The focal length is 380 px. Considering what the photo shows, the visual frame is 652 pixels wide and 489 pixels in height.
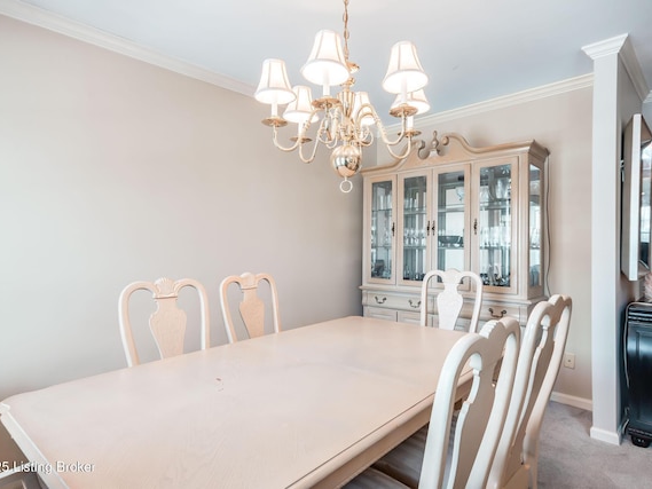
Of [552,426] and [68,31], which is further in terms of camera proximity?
[552,426]

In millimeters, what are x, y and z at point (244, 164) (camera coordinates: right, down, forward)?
(-610, -603, 2853)

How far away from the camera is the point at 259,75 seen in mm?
2666

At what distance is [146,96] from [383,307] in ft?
8.01

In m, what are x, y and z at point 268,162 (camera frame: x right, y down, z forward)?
(-0.45, -0.66, 3.01)

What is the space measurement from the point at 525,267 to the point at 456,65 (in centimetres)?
146

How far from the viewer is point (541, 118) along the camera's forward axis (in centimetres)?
292

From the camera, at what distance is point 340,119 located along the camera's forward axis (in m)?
1.80

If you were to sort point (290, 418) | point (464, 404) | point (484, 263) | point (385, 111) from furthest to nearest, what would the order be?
1. point (385, 111)
2. point (484, 263)
3. point (290, 418)
4. point (464, 404)

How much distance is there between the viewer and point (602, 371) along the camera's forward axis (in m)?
2.23

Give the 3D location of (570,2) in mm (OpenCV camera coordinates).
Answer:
(1195, -1183, 1825)

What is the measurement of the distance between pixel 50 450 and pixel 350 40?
2261 mm

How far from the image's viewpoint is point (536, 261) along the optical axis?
9.13 ft

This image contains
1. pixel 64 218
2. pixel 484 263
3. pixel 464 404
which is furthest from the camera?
pixel 484 263

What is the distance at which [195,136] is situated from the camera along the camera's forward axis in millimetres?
2569

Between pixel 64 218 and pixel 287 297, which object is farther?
pixel 287 297

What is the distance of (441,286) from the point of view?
3.00 metres

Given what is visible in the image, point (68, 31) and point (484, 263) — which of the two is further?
point (484, 263)

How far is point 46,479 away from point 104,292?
154 cm

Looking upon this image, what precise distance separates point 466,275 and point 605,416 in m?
1.17

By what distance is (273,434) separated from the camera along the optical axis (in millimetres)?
917

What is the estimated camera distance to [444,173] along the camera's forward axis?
3.08 metres

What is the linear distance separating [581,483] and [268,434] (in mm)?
1827
